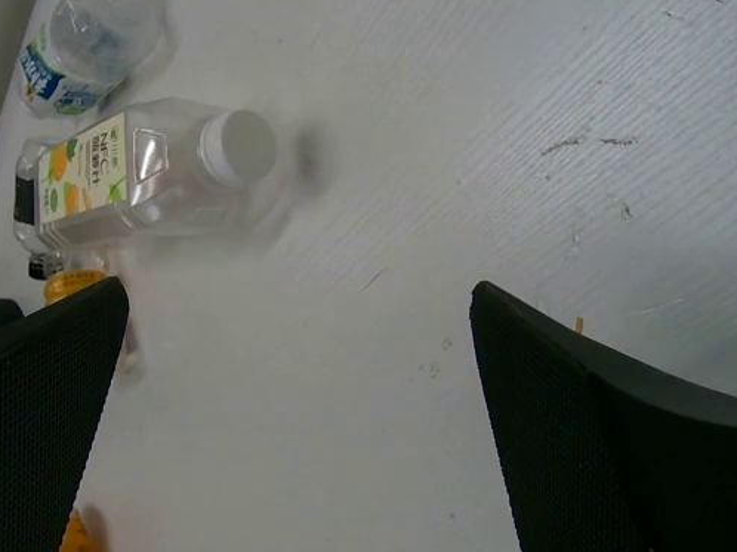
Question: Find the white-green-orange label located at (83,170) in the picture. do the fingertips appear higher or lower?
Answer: lower

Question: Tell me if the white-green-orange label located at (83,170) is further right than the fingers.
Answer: no

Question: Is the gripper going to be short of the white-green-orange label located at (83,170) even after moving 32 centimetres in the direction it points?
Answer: no

